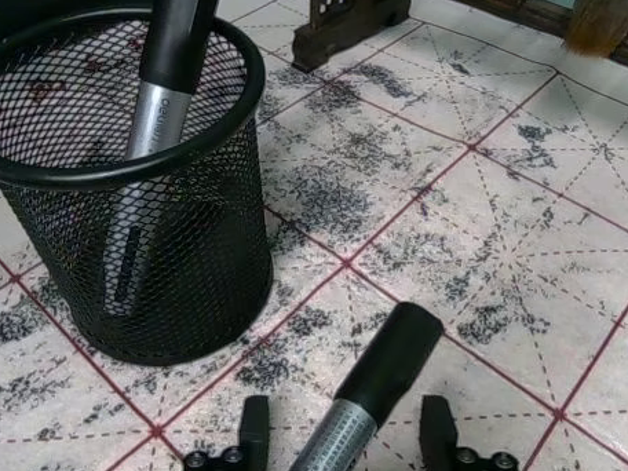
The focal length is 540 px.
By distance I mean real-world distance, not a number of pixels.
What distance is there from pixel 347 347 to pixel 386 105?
6.28 inches

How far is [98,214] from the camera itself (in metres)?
0.145

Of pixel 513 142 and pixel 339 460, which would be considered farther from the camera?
pixel 513 142

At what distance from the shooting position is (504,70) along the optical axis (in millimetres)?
334

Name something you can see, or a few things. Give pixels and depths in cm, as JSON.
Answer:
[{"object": "marker", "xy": [368, 382], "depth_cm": 18.1}]

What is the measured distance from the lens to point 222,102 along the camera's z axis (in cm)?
19.5

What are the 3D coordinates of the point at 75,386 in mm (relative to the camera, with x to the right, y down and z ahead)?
(-87, 55, 197)

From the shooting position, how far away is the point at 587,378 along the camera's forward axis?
0.649 ft

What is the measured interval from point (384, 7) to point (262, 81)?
0.232 meters

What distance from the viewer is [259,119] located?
30.6 cm

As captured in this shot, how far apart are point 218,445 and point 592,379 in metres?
0.138

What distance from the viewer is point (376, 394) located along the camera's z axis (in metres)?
0.180

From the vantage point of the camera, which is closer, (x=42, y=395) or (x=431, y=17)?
(x=42, y=395)

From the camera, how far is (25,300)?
222 millimetres

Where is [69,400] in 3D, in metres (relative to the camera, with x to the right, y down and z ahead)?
(-0.088, 0.059, 0.194)

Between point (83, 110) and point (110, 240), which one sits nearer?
point (110, 240)

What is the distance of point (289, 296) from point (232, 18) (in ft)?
0.798

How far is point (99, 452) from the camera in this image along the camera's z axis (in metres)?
0.181
